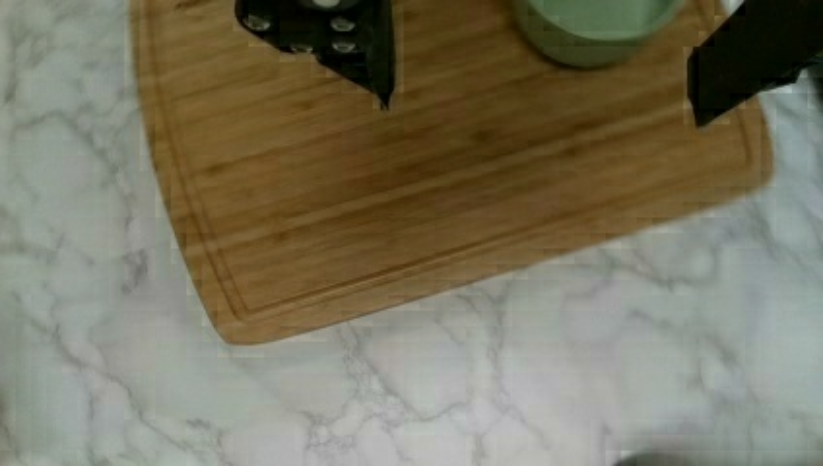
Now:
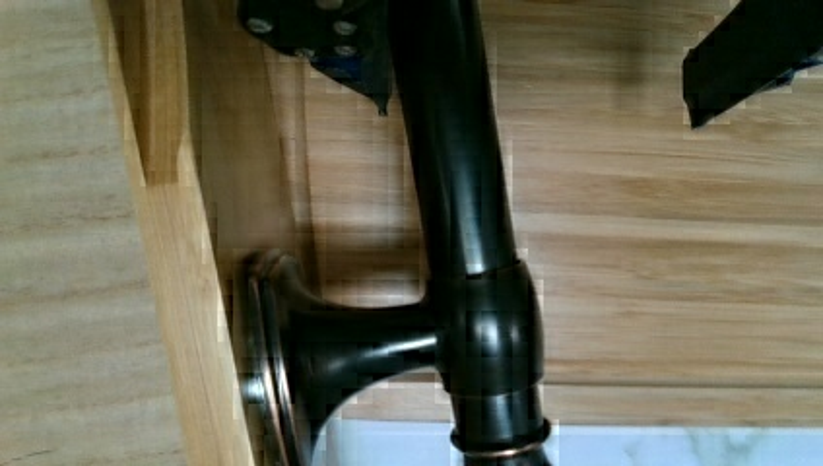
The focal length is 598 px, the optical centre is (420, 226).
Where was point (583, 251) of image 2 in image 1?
[361, 218]
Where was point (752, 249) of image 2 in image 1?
[446, 187]
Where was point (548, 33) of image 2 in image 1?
[307, 124]
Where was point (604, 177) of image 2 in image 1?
[358, 179]
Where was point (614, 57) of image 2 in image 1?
[342, 123]
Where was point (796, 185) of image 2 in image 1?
[456, 149]
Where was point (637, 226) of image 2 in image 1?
[384, 196]
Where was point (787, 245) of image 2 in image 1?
[464, 179]
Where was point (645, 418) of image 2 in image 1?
[425, 291]
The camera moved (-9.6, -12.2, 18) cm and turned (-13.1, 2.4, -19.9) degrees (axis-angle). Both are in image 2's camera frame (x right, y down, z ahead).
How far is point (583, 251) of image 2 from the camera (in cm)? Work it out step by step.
Match in image 1: (361, 218)
Lens distortion: small
With the camera's turn undone = (361, 218) rotated by (13.1, -2.4, 19.9) degrees = (364, 56)
Parallax in x = 364 - 583 = -219 px
Pixels from centre = 364 - 420 = -56 px
Depth = (focal length · move right - pixels from centre · move ahead) / parallax = (598 · (-9.6) - (-56) · 18) / (-219) = (-5740.8 - (-1008)) / (-219) = -4732.8 / (-219) = 21.6 cm
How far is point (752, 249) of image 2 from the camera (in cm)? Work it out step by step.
Match in image 1: (446, 187)
Lens distortion: small
With the camera's turn undone = (446, 187) rotated by (13.1, -2.4, 19.9) degrees = (458, 56)
Parallax in x = 458 - 752 = -294 px
Pixels from centre = 458 - 420 = 38 px
Depth = (focal length · move right - pixels from centre · move ahead) / parallax = (598 · (-9.6) - 38 · 18) / (-294) = (-5740.8 - 684) / (-294) = -6424.8 / (-294) = 21.9 cm
